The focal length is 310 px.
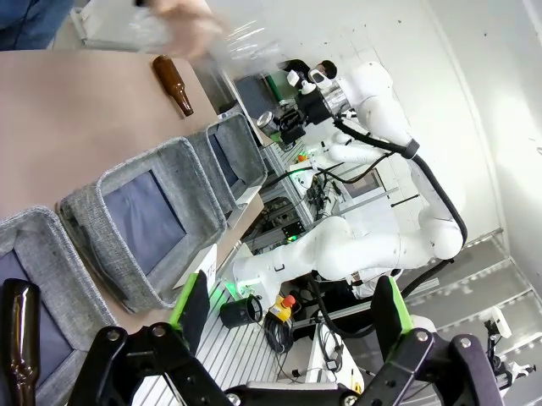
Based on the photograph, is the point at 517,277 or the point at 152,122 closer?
the point at 152,122

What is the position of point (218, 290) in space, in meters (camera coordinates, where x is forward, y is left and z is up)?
(0.896, 0.159, -0.250)

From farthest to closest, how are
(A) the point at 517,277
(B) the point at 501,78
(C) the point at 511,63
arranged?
1. (A) the point at 517,277
2. (B) the point at 501,78
3. (C) the point at 511,63

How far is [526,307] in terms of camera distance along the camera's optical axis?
203.9 centimetres

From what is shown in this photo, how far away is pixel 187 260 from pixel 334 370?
0.868m

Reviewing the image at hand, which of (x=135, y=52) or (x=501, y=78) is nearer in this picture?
(x=135, y=52)

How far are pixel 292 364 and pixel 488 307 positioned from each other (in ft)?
8.071

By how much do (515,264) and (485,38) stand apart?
239.9cm

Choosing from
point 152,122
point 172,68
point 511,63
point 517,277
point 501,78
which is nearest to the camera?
point 152,122

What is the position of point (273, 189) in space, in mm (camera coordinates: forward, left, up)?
(2042, -14, 123)

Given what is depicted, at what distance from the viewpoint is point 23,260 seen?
0.303 metres

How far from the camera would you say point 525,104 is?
66.92 inches

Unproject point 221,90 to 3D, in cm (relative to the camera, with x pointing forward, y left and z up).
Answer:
(345.5, 58.9, 139.0)

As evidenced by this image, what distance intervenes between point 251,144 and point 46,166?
0.643m

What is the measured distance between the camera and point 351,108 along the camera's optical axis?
726 millimetres

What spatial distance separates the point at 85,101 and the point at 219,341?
2.293 feet

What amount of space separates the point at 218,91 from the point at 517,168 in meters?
3.300

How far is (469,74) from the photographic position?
2.407 meters

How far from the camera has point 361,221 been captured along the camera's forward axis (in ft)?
6.307

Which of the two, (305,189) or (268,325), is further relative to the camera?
(305,189)

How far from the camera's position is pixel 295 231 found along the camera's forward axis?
218.8 cm

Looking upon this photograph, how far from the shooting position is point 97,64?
0.564m

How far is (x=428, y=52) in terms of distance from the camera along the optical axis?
2.637m
